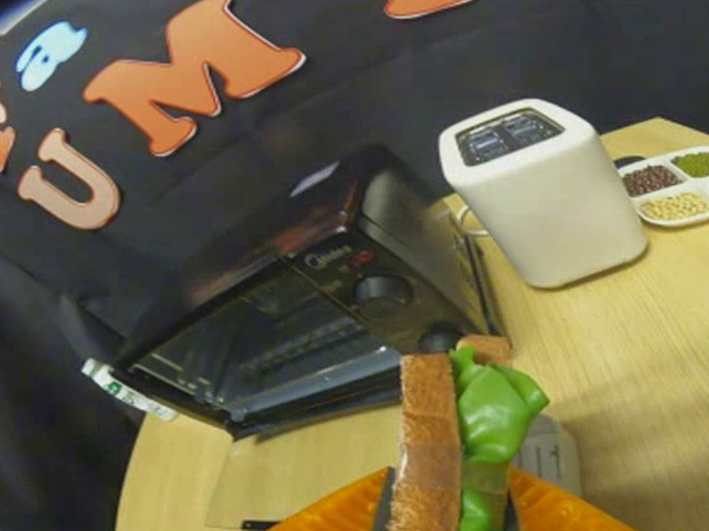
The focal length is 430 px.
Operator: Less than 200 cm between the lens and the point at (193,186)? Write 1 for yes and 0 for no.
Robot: 1
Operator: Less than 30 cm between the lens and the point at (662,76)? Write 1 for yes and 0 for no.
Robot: 0
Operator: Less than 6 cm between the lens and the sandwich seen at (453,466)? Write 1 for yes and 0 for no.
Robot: 0
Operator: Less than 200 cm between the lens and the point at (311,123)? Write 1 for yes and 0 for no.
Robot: 1
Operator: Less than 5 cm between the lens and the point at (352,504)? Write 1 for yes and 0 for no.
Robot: 0
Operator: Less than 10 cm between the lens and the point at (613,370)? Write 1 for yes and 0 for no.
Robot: 0
